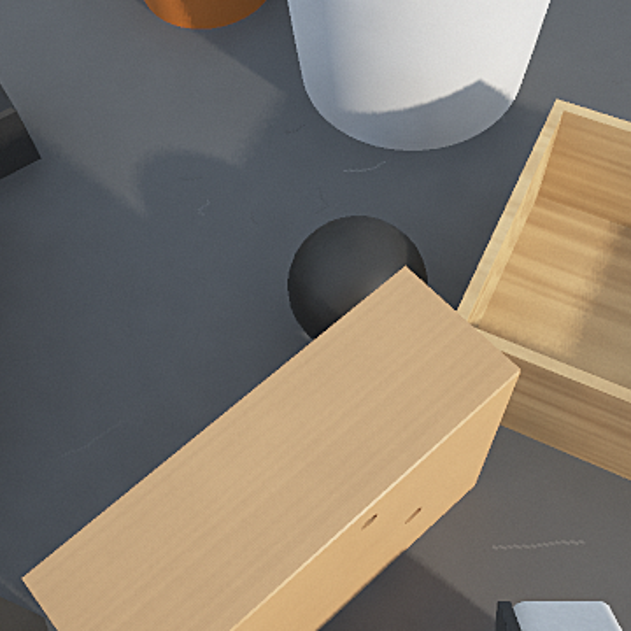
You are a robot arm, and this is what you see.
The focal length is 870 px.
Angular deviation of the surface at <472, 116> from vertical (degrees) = 5°
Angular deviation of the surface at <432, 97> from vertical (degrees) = 4°
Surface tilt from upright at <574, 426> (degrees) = 0°
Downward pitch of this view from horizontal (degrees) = 62°
